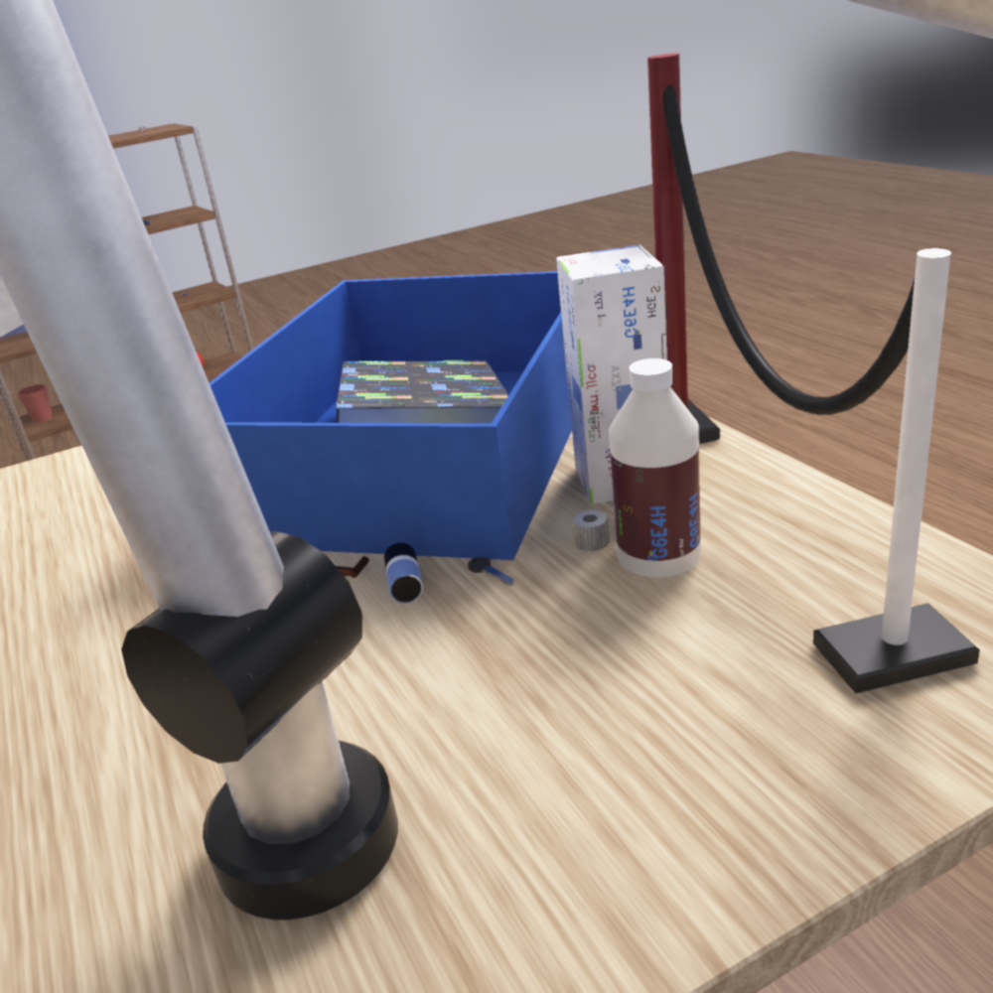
The camera is separated from the surface at (x=823, y=428) by 284.1 centimeters.
The camera is separated from the gear @ (x=591, y=530) by 75.8 centimeters.
The camera is separated from the book @ (x=419, y=392) by 90.8 centimeters.
The camera is separated from the surface at (x=753, y=825) by 51.0 centimeters.
The camera is separated from the battery @ (x=403, y=573) by 72.3 centimeters.
